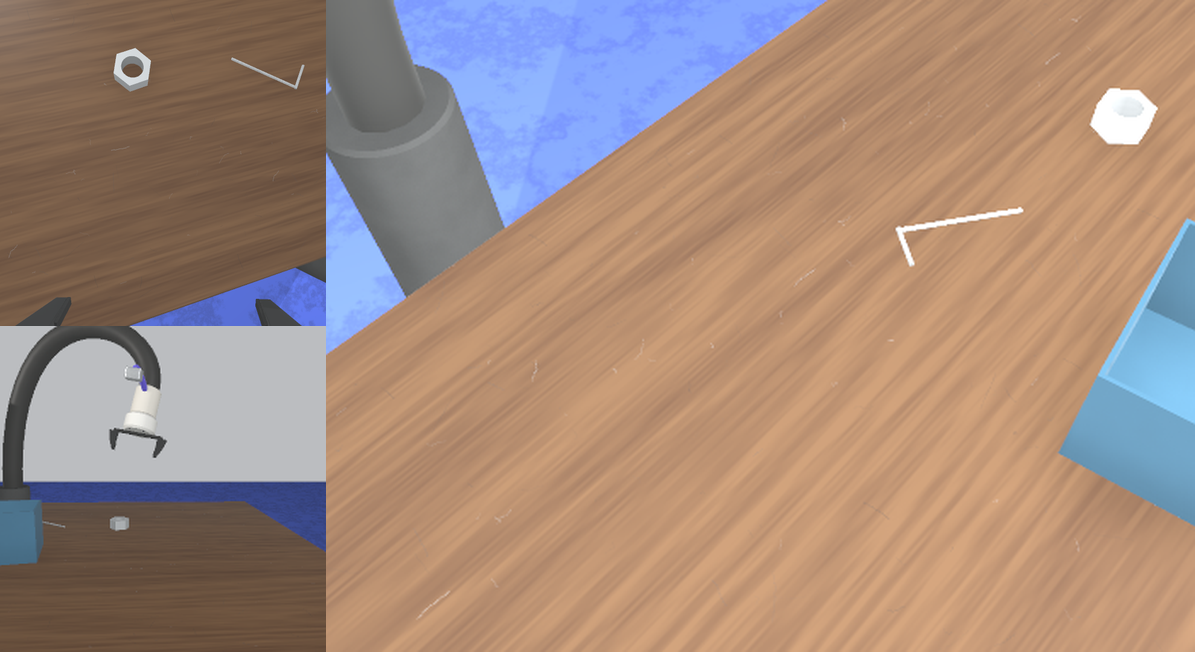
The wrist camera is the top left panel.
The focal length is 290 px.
pre-approach gripper alignment for the hex key - right 10.3 centimeters, then up 11.6 centimeters
fingertips to the nut - 21.8 centimeters
fingertips to the hex key along approach axis - 19.7 centimeters
